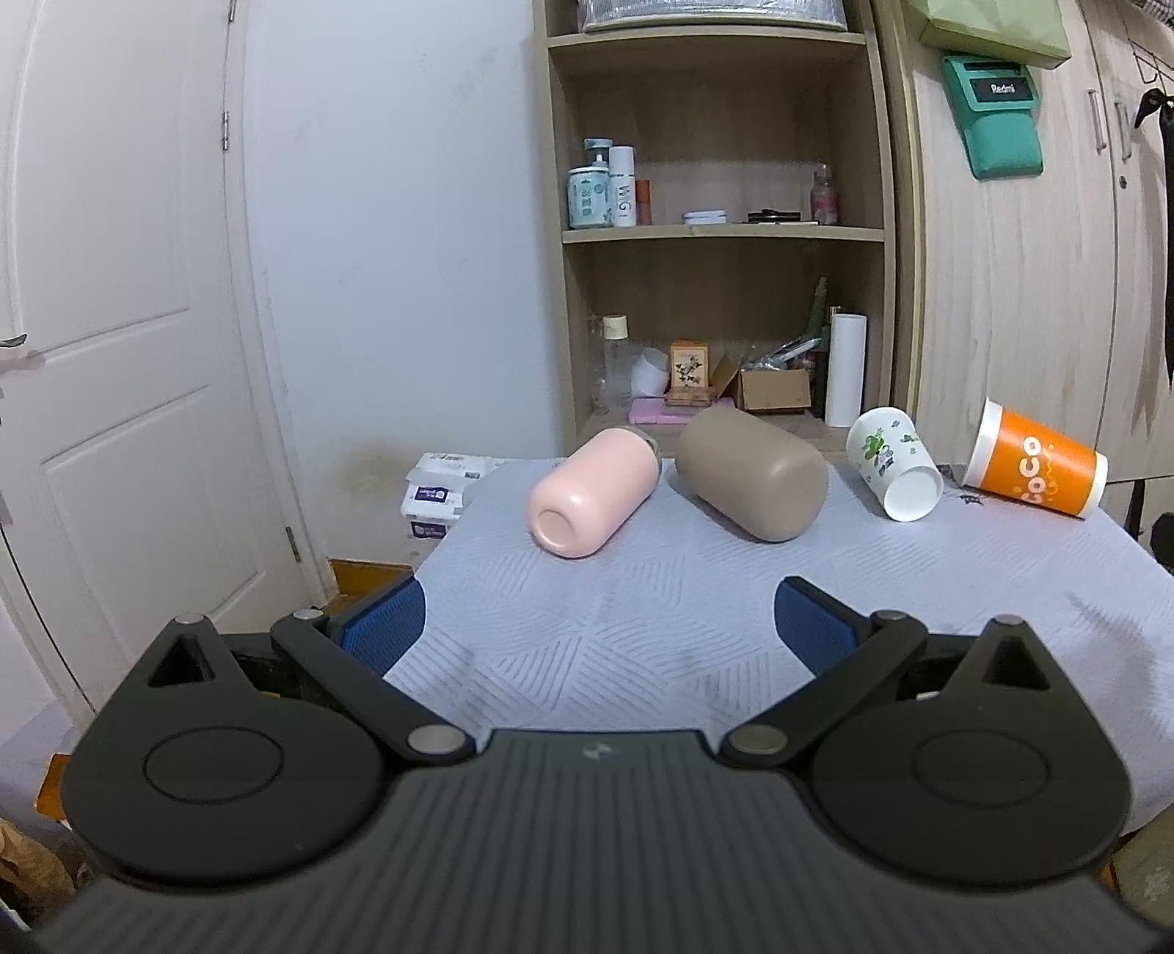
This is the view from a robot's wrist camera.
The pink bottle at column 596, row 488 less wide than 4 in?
yep
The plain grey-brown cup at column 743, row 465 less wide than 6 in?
yep
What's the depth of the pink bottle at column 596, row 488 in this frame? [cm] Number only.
36.8
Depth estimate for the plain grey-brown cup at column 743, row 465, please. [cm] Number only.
36.6
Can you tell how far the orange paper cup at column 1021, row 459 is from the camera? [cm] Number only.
35.6
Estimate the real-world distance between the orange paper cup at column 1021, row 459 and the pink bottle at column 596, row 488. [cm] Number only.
35.6
